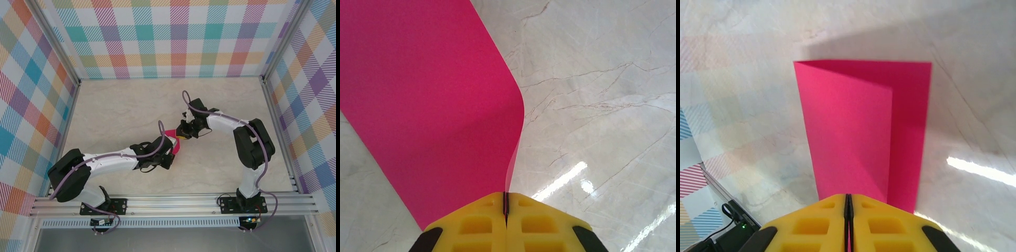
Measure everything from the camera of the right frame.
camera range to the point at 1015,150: 8.8 cm.
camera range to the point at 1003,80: 8.2 cm.
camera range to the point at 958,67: 9.1 cm.
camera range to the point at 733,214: 47.2 cm.
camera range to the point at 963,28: 8.5 cm.
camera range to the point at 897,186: 13.0 cm.
